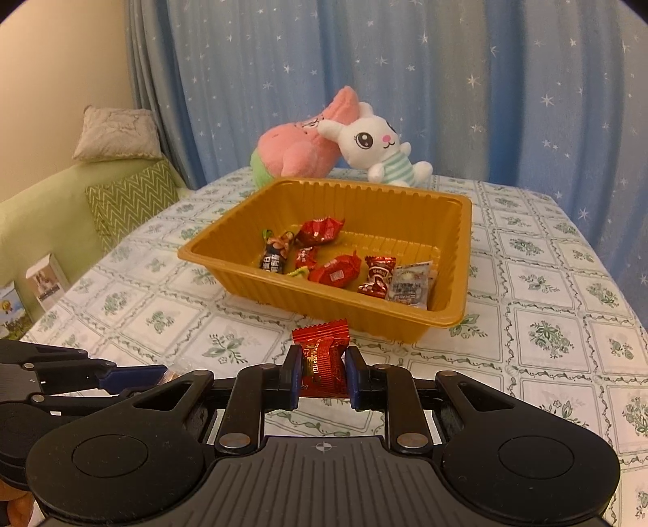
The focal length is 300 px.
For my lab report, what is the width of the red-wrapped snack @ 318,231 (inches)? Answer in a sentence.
The physical width of the red-wrapped snack @ 318,231 comes out to 1.2 in.
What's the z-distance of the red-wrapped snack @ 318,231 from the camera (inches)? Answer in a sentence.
The camera sees the red-wrapped snack @ 318,231 at a depth of 14.2 in.
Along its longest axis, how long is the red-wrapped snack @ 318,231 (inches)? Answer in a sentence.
In the real world, the longest dimension of the red-wrapped snack @ 318,231 is about 2.3 in.
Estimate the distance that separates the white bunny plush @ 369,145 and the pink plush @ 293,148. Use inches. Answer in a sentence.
As the crow flies, the white bunny plush @ 369,145 to the pink plush @ 293,148 is 4.7 in.
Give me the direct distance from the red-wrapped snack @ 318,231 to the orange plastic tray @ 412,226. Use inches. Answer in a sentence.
The actual distance between the red-wrapped snack @ 318,231 and the orange plastic tray @ 412,226 is close to 4.6 in.
